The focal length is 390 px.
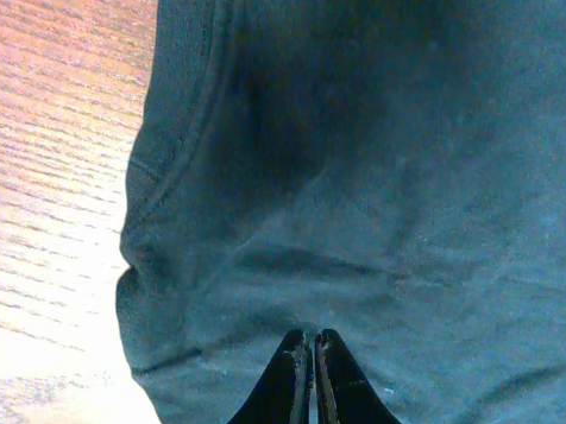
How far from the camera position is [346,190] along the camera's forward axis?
14.0 centimetres

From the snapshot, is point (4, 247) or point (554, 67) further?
point (4, 247)

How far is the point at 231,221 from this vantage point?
14.3 centimetres

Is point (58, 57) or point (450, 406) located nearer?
point (58, 57)

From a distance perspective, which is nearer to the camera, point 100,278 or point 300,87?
point 300,87

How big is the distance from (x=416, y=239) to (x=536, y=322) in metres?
0.072

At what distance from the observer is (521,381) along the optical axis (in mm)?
168

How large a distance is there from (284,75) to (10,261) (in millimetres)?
120

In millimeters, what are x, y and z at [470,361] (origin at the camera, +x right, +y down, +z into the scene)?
(83, 66, 164)

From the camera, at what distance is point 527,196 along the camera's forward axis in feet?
0.466

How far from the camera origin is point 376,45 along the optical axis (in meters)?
0.125

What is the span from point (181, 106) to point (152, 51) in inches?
0.76

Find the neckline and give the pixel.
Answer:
(174, 153)

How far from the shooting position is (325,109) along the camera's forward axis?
0.132m

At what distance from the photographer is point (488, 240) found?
147 mm

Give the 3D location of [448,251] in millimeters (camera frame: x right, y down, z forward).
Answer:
(66, 16, 148)

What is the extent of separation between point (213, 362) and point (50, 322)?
64mm

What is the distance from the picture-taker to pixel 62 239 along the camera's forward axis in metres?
0.146
